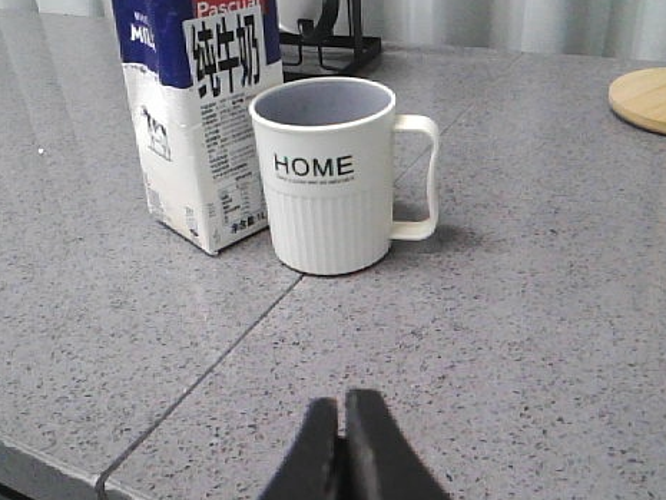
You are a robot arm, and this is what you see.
the point at (619, 132) z-depth ... 56.6 cm
the point at (570, 444) depth (from camera) ... 30.0 cm
distance from the point at (471, 98) to the point at (570, 444) ... 41.9 cm
the point at (536, 212) depth ... 46.8 cm
